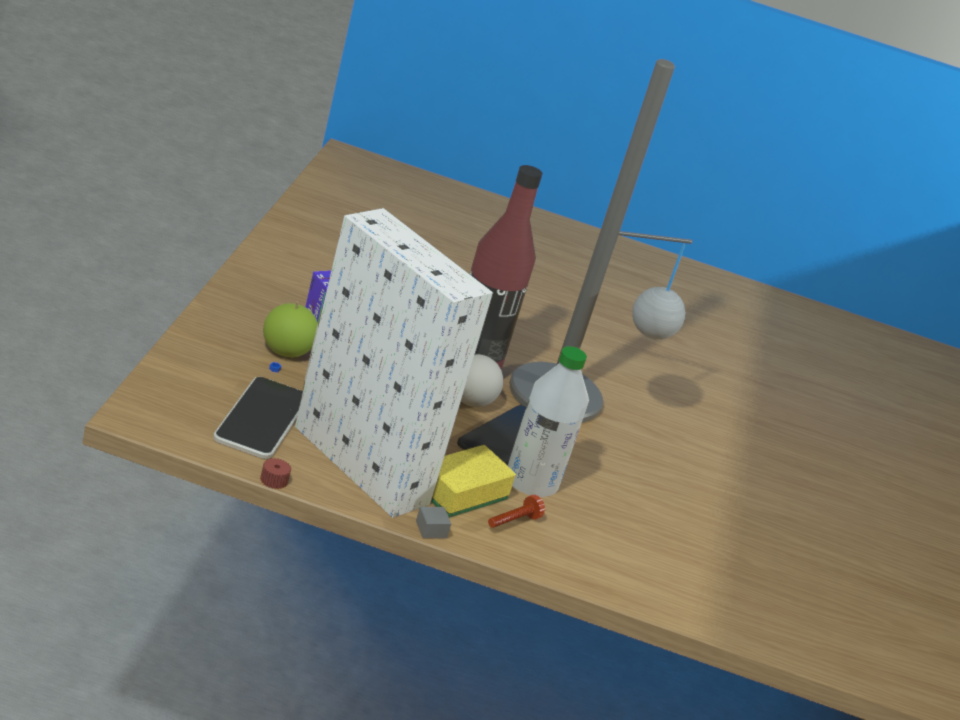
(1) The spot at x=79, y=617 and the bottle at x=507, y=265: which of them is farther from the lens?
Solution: The spot at x=79, y=617.
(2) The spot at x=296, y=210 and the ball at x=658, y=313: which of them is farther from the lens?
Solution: The spot at x=296, y=210.
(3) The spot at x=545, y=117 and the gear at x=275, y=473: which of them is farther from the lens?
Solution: The spot at x=545, y=117.
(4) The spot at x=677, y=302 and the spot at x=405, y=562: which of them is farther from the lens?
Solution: The spot at x=405, y=562.
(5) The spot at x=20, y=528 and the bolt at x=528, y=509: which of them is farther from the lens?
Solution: The spot at x=20, y=528.
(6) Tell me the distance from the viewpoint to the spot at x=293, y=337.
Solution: 6.6 ft.
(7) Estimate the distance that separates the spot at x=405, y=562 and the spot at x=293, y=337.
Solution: 3.0 ft.
